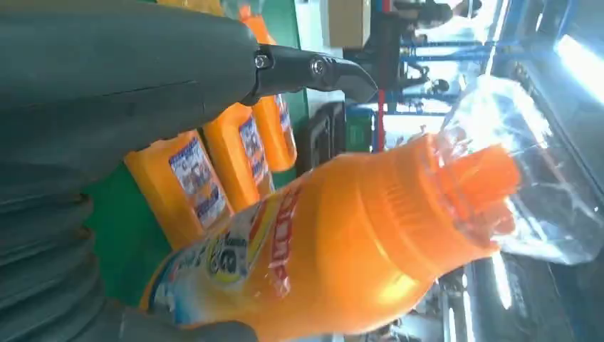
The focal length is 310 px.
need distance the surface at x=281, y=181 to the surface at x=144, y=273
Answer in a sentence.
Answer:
The real-world distance between the surface at x=281, y=181 and the surface at x=144, y=273 is approximately 381 millimetres.
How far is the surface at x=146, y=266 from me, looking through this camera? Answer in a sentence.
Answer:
From the viewpoint of this photo, the surface at x=146, y=266 is 337 millimetres away.
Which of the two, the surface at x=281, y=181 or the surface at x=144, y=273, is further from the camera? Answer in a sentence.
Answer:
Of the pair the surface at x=281, y=181 and the surface at x=144, y=273, the one farther out is the surface at x=281, y=181.
